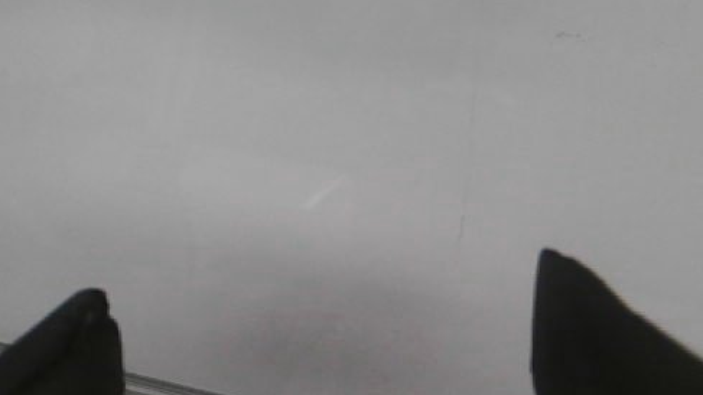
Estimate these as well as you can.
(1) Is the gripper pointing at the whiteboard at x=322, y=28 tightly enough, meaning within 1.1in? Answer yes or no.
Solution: Yes.
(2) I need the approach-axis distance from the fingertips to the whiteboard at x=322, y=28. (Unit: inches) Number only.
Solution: 7
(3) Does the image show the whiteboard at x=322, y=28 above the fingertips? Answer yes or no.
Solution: Yes.
